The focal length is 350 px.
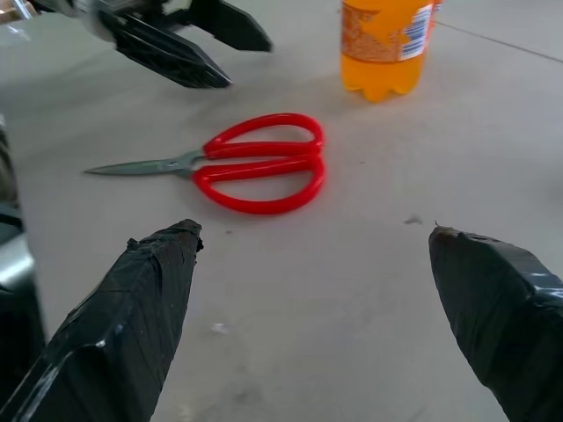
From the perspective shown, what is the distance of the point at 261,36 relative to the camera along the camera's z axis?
11.47 inches

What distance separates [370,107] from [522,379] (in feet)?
0.696

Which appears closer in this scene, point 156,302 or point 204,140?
point 156,302

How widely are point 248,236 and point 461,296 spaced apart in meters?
0.116

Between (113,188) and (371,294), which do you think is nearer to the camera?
(371,294)

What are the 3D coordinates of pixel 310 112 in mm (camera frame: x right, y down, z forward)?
(24, -72, 250)

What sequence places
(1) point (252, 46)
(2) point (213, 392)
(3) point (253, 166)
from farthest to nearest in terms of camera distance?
(1) point (252, 46) > (3) point (253, 166) > (2) point (213, 392)

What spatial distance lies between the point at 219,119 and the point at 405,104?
13.4 cm

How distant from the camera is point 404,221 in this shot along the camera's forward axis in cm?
17.3

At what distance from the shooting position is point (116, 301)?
0.199 ft

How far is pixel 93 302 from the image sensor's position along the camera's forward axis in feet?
0.200

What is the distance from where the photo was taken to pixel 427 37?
0.774 feet

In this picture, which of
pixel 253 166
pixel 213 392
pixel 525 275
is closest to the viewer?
pixel 525 275

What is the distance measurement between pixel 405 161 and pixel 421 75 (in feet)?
0.345

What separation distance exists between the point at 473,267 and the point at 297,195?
0.120 meters

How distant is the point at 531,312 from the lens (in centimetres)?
6.2

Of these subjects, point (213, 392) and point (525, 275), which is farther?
point (213, 392)

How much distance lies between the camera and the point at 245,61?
0.310 m

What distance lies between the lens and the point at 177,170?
0.225 m

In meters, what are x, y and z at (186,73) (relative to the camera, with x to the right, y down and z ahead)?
(-0.063, -0.097, 0.240)

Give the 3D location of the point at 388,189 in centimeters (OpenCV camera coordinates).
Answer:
(6.1, -1.3, 19.2)

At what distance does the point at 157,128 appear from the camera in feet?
0.829
